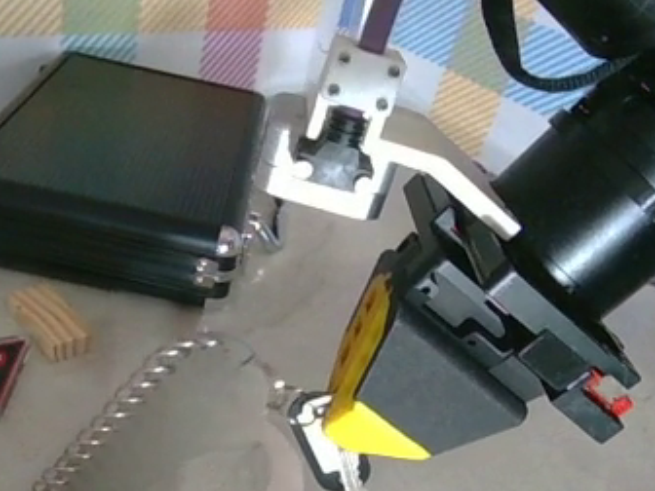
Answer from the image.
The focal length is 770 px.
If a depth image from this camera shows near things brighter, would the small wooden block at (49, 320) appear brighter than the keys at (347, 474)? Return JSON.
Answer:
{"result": "no"}
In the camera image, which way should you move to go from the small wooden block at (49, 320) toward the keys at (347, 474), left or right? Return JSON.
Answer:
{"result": "right"}
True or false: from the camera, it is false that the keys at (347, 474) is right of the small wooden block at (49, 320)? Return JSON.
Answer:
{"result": "false"}
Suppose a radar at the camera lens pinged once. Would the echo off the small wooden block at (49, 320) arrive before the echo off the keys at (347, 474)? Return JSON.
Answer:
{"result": "no"}
